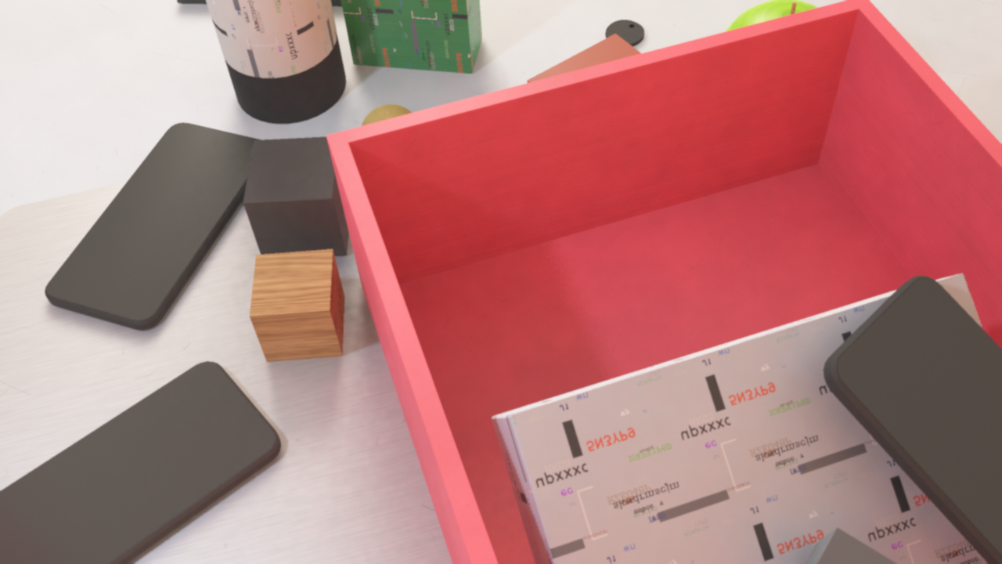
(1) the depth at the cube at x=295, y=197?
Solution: 600mm
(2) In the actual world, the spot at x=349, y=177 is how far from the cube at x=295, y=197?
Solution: 99mm
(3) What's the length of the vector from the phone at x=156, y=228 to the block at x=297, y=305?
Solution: 140mm
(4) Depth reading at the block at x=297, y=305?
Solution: 563mm
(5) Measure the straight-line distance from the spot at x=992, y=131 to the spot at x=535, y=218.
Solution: 307mm
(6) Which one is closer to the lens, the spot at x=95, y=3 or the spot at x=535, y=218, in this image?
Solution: the spot at x=535, y=218
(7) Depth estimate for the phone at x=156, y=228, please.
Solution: 648mm
